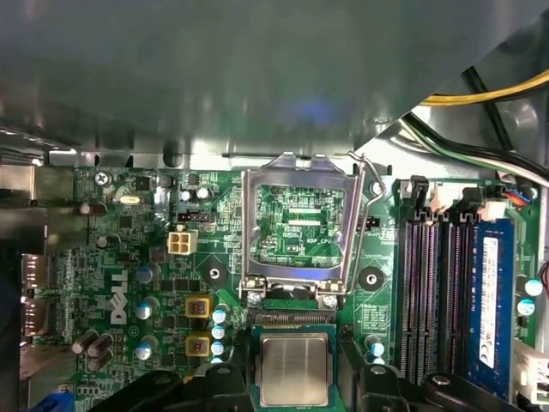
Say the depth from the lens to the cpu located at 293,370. Roughly 14.7 centimetres.
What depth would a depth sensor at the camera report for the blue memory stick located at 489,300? It's roughly 14.1 centimetres from the lens.
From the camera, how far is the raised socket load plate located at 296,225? Approximately 16.3 centimetres.
